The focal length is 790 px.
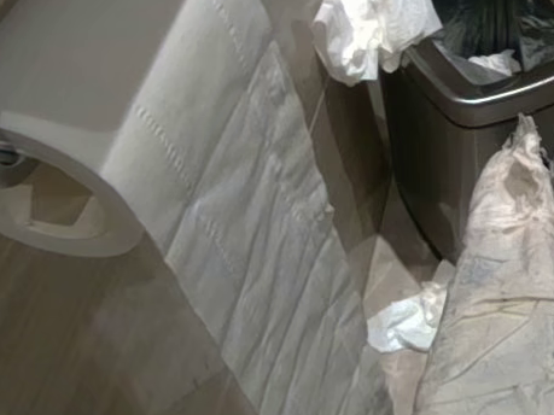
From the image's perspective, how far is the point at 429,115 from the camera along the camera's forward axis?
68.2 cm

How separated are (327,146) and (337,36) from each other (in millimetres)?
110

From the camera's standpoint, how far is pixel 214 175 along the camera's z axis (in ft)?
0.901

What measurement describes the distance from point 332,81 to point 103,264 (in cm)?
37.2

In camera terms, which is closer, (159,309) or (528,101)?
(159,309)

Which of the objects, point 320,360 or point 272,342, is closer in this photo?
point 272,342

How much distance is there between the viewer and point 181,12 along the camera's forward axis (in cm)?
25.1

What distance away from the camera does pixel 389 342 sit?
0.848 meters

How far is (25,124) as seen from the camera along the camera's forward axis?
222 millimetres

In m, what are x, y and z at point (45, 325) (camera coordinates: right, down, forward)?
(-0.095, 0.050, 0.368)

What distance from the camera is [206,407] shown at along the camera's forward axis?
52.9 centimetres

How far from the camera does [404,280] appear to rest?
0.897 m

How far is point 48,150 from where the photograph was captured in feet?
0.731

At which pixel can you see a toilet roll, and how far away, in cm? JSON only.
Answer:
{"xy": [100, 70], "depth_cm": 23.5}

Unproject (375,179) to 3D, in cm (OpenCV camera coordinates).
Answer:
(11.2, -3.3, 89.6)

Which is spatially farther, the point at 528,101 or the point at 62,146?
the point at 528,101

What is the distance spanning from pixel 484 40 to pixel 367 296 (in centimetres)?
31.0

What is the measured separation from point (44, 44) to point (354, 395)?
0.301m
